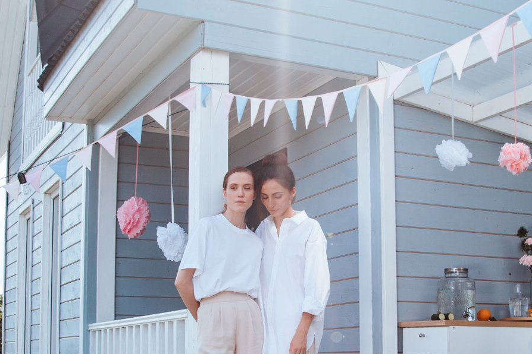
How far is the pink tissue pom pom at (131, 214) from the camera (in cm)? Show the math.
Edge pixels: (133, 195), (133, 238)
Physical size ≈ 28.0 cm
Size in pixels = 238 - 195 = 43 px
Focal length ≈ 790 px
Depth = focal length · physical size / size in pixels = 790 · 28.0 / 43 = 514.4 cm
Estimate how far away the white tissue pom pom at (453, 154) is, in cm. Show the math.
Edge pixels: (440, 163), (469, 151)
Physical size ≈ 15.8 cm
Size in pixels = √((469 - 440)² + (163 - 151)²) = 31 px
Depth = focal length · physical size / size in pixels = 790 · 15.8 / 31 = 402.6 cm
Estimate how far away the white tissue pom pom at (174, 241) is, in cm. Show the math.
Edge pixels: (173, 220), (173, 261)
Physical size ≈ 27.1 cm
Size in pixels = 261 - 220 = 41 px
Depth = focal length · physical size / size in pixels = 790 · 27.1 / 41 = 522.2 cm
